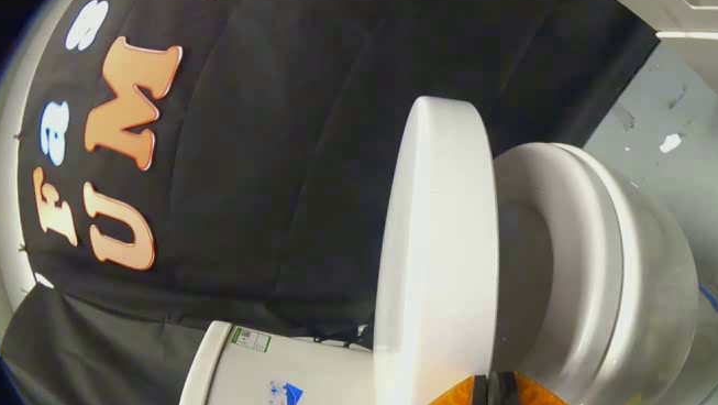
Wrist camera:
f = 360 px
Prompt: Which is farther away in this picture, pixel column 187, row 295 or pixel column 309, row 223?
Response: pixel column 187, row 295

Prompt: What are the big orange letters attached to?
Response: The orange letters are on the black cloth hanging behind the toilet.

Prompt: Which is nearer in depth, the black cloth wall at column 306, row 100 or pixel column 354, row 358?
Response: pixel column 354, row 358

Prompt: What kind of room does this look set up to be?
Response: A mock bathroom with black curtains

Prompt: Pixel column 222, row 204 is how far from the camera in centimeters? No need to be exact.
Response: approximately 103 cm

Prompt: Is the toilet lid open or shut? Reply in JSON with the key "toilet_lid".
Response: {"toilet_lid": "open"}

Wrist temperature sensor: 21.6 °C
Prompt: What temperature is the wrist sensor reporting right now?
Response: 21.6 °C

